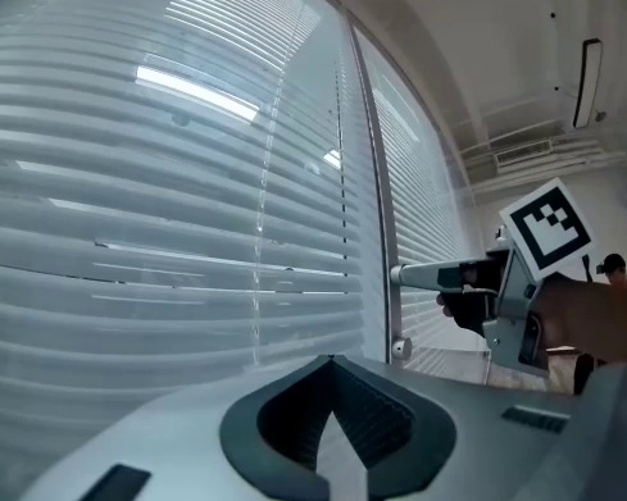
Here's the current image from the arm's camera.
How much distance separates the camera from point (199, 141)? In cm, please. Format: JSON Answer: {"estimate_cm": 14}
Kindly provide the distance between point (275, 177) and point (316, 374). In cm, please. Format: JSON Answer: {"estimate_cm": 17}
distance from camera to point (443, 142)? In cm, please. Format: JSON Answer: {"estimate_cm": 125}
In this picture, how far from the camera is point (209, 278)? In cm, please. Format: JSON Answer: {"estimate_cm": 13}
